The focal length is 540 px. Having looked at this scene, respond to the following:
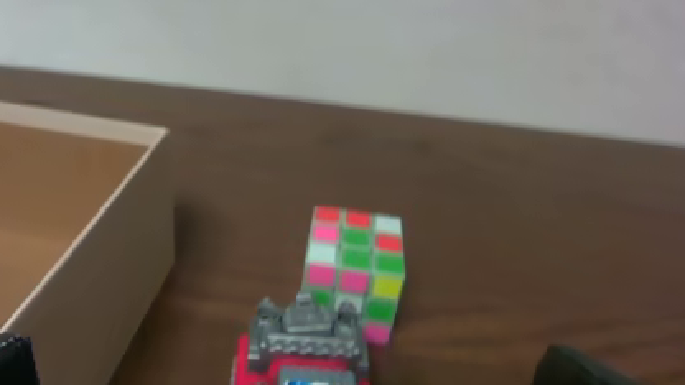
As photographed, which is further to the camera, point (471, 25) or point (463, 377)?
point (471, 25)

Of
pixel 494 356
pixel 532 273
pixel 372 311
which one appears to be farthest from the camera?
pixel 532 273

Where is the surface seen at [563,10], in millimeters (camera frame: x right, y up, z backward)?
(214, 178, -546)

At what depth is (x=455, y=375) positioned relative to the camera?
315 mm

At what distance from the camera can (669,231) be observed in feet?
1.58

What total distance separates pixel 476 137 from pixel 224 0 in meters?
0.30

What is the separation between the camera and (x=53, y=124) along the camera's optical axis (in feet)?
1.00

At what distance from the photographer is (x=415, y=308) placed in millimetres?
356

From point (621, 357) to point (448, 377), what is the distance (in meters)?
0.12

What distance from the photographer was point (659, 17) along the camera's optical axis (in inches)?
21.68

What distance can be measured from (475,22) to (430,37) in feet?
0.15

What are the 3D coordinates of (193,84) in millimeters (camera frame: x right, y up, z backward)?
(-170, 123, -593)

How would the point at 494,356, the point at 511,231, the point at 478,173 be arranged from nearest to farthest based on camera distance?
1. the point at 494,356
2. the point at 511,231
3. the point at 478,173

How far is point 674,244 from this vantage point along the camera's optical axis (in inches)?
18.36

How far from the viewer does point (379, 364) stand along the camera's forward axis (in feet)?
1.02

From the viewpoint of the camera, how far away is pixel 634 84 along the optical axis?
0.59 metres

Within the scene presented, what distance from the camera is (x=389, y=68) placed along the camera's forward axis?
1.896ft

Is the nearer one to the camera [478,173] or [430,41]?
[478,173]

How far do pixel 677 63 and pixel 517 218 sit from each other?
0.879ft

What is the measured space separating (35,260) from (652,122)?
24.30 inches

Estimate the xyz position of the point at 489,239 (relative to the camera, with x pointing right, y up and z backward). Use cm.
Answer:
(11.3, -3.7, -43.4)

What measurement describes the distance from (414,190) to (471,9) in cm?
20.1

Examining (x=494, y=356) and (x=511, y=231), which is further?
(x=511, y=231)
